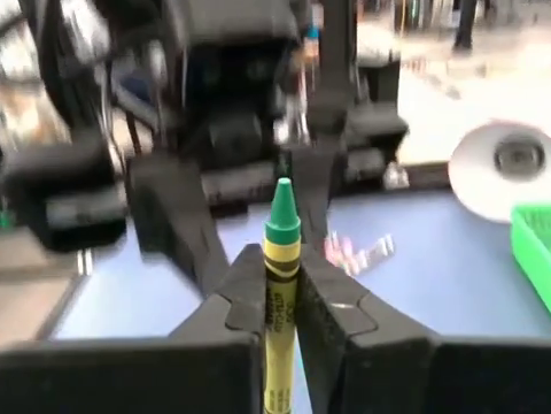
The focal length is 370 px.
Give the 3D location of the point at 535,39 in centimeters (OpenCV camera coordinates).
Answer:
(264.2, -170.8, 406.4)

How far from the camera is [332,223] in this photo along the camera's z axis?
520mm

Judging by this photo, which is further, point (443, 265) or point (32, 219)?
point (443, 265)

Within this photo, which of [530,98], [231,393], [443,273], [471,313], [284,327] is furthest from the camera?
[530,98]

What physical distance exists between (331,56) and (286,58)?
33.3cm

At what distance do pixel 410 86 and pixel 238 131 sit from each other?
3.678m

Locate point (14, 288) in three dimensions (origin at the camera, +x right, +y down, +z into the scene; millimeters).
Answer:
(-1249, 388, 1675)

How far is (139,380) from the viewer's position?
0.114 feet

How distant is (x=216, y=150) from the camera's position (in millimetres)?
175

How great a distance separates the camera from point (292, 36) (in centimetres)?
15.0

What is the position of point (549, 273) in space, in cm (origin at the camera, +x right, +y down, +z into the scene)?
(24.3, 5.9, 35.5)

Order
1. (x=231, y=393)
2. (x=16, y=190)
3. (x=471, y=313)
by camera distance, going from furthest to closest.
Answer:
(x=471, y=313)
(x=16, y=190)
(x=231, y=393)

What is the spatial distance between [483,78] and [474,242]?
359.5cm

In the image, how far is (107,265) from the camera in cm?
48.7

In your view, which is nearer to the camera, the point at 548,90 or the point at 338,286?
the point at 338,286

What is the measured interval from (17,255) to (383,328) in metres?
2.320

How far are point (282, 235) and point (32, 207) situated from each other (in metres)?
0.113

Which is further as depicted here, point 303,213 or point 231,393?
point 303,213

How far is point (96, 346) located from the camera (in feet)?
0.117

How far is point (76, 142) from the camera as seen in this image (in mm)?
145

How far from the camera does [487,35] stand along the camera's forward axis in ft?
14.034

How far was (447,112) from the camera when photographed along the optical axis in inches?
111.04

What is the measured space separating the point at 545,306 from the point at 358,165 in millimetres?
294
